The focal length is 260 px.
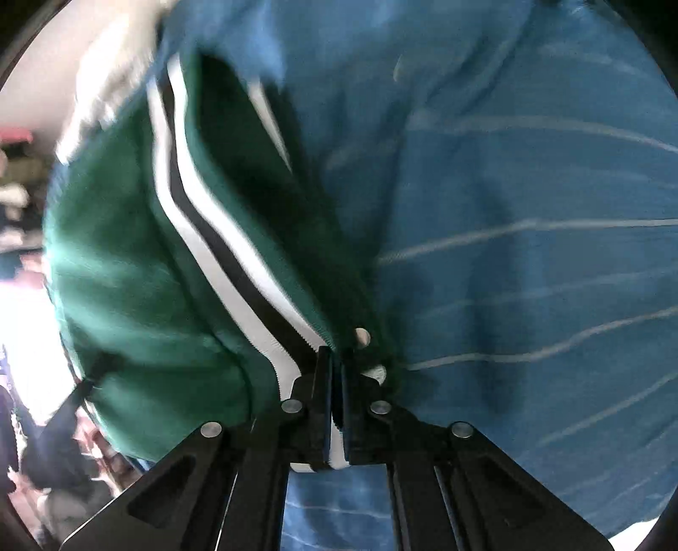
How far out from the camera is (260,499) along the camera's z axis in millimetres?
41

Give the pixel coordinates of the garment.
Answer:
[140, 276]

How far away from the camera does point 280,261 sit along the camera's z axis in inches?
4.73

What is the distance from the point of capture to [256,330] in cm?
13.0

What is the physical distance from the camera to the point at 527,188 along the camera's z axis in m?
0.12

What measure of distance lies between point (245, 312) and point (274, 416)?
7.0 cm

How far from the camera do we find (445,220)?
0.14 meters

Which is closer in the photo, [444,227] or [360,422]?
[360,422]

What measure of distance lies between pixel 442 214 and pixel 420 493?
0.448 ft

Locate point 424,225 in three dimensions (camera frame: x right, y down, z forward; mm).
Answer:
(48, -34, 143)

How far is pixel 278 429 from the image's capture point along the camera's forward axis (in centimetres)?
6.7

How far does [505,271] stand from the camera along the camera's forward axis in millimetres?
128

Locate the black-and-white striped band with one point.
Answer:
(220, 237)

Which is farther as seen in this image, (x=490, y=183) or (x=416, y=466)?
(x=490, y=183)

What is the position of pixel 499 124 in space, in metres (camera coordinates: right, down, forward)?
(0.099, -0.099, 0.118)

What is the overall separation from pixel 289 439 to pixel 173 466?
37mm

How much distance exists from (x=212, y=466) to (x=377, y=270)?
0.430 feet

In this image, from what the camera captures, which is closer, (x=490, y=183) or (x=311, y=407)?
(x=311, y=407)

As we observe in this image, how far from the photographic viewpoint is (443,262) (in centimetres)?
14.2
